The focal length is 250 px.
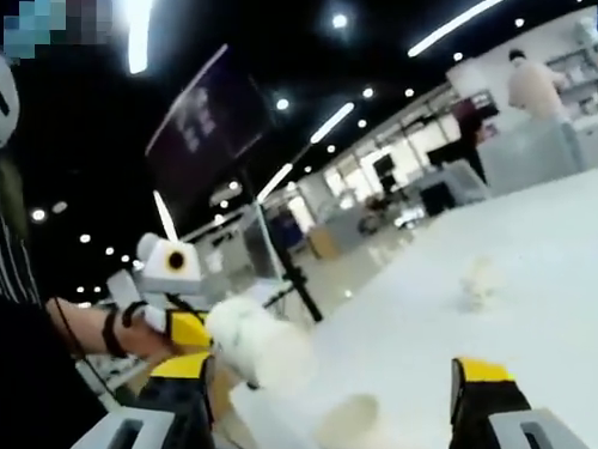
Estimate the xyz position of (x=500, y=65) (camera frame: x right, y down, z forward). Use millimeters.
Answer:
(3444, -3054, 2798)

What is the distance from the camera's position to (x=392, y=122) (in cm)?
513.0

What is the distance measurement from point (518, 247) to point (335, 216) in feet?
16.19

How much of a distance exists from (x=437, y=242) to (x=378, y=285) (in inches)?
11.26

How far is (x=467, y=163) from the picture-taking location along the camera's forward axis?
1774mm

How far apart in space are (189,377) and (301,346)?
0.10 m

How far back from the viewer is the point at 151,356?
0.764 feet

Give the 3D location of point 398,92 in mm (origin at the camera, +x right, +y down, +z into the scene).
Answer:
(1967, -2798, 4487)

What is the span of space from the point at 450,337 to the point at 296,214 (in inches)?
202.42

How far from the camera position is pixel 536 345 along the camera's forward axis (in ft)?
0.63

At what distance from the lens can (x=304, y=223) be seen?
544.0cm

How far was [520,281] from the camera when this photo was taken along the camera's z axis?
1.082 ft

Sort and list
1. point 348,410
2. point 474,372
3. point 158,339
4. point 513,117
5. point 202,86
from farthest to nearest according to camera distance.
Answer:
point 513,117, point 202,86, point 158,339, point 348,410, point 474,372

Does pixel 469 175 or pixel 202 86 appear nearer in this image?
pixel 202 86

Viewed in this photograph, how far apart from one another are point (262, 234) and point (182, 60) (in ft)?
7.85

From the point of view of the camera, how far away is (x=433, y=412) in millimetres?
216

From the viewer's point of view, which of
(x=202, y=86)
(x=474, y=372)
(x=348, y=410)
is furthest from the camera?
(x=202, y=86)

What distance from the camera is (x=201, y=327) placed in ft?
0.64

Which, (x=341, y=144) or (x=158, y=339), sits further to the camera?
(x=341, y=144)

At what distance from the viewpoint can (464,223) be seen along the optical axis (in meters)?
0.83

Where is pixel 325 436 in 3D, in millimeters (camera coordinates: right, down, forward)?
(18, 190, 169)

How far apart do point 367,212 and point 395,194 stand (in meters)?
0.71
